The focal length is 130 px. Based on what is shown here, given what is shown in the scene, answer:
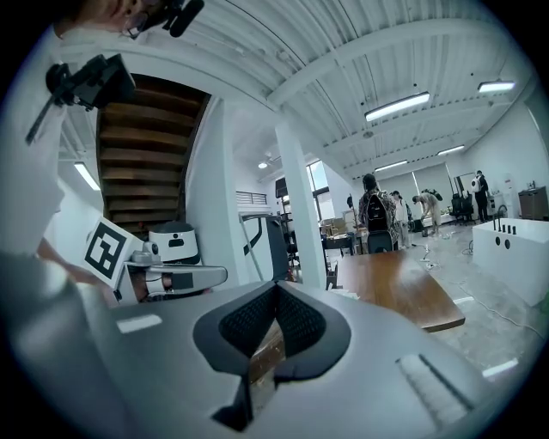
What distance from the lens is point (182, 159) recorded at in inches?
59.09

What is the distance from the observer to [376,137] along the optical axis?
7.467 ft

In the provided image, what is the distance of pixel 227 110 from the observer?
1.086 metres

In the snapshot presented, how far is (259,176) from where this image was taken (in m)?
7.859

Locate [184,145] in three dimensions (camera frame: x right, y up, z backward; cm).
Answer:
(-116.5, 94.7, -134.4)

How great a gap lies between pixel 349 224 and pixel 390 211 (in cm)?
435.8

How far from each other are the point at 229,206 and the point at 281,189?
1.441 meters

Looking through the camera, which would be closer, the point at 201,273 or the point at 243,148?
the point at 201,273

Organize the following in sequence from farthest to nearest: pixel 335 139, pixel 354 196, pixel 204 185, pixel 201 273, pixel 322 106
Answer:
pixel 354 196 → pixel 335 139 → pixel 322 106 → pixel 204 185 → pixel 201 273

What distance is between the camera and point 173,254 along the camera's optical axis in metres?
1.116

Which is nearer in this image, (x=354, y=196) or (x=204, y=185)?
(x=204, y=185)

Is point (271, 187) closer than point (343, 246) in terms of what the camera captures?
No

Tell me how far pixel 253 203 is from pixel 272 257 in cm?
624.2

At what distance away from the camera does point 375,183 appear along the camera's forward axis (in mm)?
1404

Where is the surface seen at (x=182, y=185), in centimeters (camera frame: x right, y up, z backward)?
(-141.4, 52.5, -172.6)

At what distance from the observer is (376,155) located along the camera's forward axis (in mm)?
3069

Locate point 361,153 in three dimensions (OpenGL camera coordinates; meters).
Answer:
(2.438, 1.863, -3.004)

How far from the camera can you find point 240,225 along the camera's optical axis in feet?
3.371

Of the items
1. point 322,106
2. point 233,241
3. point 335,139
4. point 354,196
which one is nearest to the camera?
point 233,241

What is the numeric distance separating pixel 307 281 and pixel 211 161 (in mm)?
1720

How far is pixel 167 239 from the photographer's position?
1.112 meters

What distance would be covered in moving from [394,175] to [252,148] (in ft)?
19.838

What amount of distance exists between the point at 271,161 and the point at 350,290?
7.174 meters
